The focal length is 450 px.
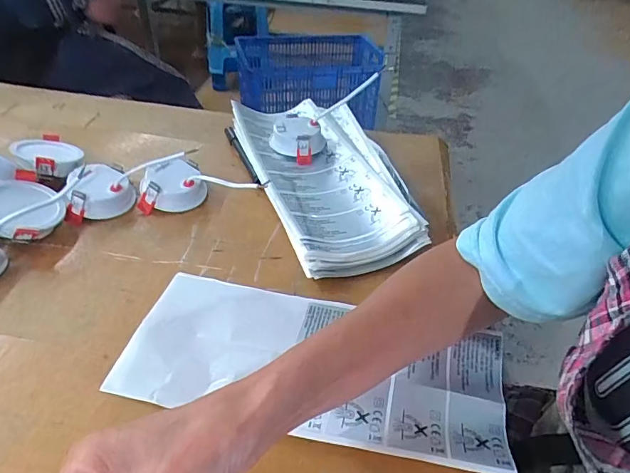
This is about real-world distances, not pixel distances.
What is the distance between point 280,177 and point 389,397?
0.29 metres

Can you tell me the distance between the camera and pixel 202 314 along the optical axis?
390 mm

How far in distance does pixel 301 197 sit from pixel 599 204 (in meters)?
0.31

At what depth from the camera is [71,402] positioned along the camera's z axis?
328 mm

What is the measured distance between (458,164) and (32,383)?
2175 millimetres

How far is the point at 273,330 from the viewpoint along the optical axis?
38.2 centimetres

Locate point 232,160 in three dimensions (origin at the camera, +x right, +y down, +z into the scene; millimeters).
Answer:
(-110, -101, 598)

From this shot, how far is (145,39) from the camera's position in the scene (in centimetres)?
208.4

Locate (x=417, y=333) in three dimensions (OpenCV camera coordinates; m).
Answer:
(0.071, 0.067, 0.308)

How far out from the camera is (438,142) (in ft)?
2.16

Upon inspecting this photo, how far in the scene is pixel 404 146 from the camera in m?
0.64

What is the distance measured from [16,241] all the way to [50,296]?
8.9 cm

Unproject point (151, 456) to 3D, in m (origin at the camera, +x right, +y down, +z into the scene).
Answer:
(-0.075, 0.101, 0.208)

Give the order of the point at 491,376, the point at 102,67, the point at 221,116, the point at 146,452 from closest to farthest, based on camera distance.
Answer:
the point at 146,452 → the point at 491,376 → the point at 221,116 → the point at 102,67

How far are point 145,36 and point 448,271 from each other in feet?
6.99

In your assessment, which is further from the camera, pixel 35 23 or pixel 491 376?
pixel 35 23

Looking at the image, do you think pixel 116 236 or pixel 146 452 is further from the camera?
pixel 116 236

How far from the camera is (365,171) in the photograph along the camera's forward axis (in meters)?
0.53

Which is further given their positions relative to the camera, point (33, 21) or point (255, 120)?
point (33, 21)

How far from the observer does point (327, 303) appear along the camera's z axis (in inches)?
15.81

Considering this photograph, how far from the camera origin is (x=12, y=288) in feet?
1.34

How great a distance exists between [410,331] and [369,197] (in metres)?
0.22

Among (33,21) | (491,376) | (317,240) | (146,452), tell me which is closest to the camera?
(146,452)
